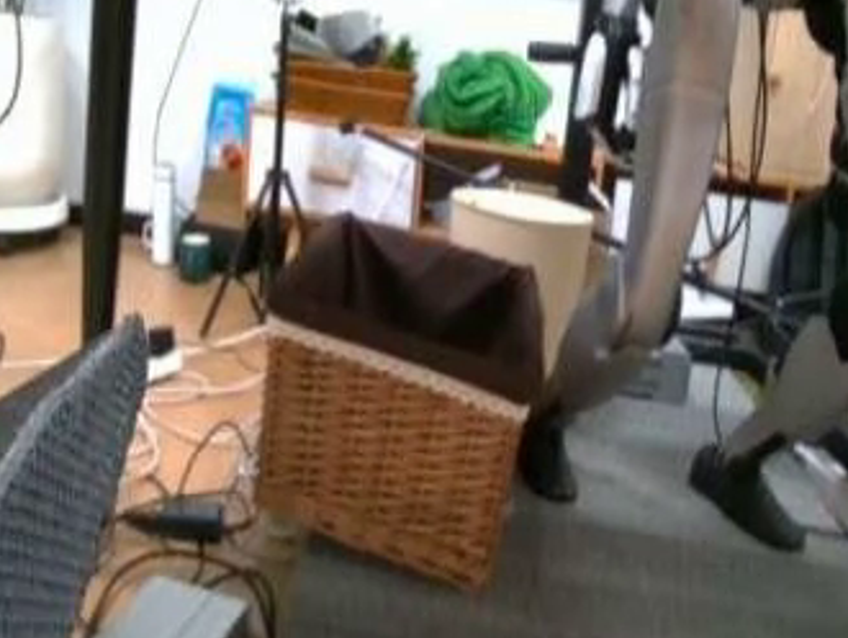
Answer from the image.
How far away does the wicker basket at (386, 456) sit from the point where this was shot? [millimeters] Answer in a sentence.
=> It's 960 mm away.
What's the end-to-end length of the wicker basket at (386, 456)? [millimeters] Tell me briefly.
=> 287 mm or so.
